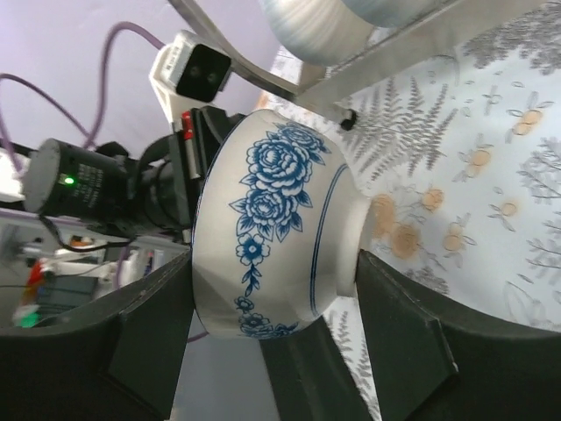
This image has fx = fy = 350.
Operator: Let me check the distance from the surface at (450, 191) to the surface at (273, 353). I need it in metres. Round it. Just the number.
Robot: 0.27
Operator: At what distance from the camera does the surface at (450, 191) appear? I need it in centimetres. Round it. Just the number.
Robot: 25
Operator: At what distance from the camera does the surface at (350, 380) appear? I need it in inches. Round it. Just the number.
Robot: 11
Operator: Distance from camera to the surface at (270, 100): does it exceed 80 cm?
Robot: nope
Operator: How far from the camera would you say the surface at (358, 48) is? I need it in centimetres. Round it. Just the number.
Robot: 30
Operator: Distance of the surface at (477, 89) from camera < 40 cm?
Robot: yep
